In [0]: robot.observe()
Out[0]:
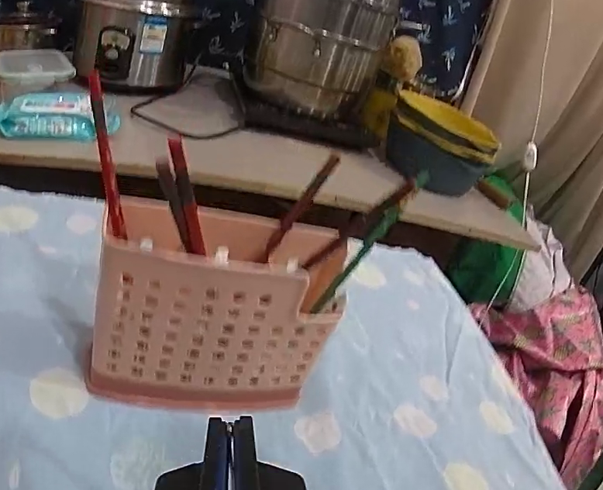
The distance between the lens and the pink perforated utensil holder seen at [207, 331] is 33 centimetres.
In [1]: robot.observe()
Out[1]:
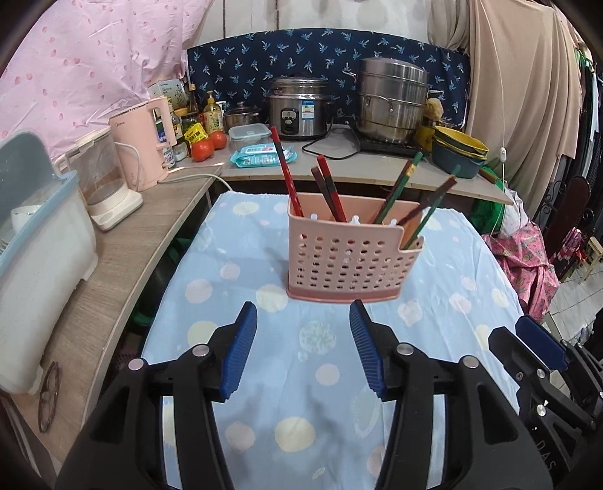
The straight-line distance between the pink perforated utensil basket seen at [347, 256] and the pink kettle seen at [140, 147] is 59 centimetres.
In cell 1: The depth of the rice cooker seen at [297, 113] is 77 centimetres.
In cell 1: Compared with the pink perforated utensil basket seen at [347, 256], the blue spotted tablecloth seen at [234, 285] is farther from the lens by 7 centimetres.
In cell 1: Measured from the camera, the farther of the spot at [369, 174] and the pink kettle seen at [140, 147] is the spot at [369, 174].
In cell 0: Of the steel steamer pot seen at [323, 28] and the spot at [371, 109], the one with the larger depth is the spot at [371, 109].
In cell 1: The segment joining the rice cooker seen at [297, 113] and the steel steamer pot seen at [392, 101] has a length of 35 centimetres.
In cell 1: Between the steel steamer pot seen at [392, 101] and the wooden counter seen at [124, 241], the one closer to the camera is the wooden counter.
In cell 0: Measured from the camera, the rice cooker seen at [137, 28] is 80 centimetres away.
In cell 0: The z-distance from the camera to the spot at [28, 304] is 39 centimetres.
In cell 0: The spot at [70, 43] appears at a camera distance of 94 centimetres.
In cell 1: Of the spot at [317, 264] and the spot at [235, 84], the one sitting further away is the spot at [235, 84].
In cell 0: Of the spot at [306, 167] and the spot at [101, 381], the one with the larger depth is the spot at [306, 167].
